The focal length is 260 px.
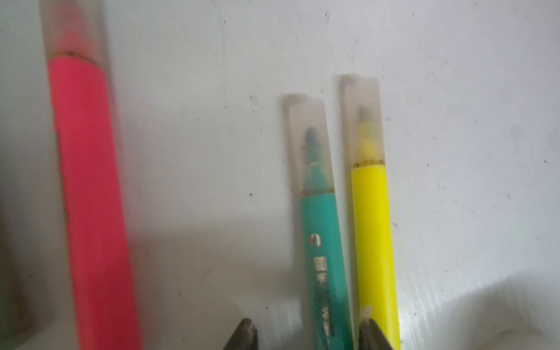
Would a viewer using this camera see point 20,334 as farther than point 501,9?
No

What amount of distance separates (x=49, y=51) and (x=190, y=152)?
0.171 ft

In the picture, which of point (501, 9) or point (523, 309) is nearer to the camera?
point (523, 309)

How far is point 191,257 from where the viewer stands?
0.328 feet

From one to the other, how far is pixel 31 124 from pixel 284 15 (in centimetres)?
10.2

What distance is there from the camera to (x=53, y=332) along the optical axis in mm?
92

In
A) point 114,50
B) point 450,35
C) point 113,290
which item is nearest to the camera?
point 113,290

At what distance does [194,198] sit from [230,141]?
0.082 ft

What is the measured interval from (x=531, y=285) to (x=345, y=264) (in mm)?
104

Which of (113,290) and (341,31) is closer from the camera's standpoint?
(113,290)

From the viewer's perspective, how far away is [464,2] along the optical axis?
13.6 centimetres

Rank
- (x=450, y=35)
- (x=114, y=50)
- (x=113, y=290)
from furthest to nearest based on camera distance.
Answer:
1. (x=450, y=35)
2. (x=114, y=50)
3. (x=113, y=290)

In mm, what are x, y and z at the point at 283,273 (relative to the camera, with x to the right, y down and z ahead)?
(2, 38, 104)

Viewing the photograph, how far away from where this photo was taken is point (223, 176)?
10.5 centimetres

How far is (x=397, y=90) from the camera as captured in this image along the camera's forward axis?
0.122 m

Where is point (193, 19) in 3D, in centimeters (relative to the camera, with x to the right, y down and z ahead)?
(-3.4, -5.9, 11.3)

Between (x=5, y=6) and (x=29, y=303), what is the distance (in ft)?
0.315

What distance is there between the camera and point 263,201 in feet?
0.350

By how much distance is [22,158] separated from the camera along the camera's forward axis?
98 mm

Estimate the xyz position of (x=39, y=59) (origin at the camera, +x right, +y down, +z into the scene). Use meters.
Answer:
(-0.084, -0.038, 0.104)

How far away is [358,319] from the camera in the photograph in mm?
106

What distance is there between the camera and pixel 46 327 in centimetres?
9.2

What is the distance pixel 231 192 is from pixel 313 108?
0.049m
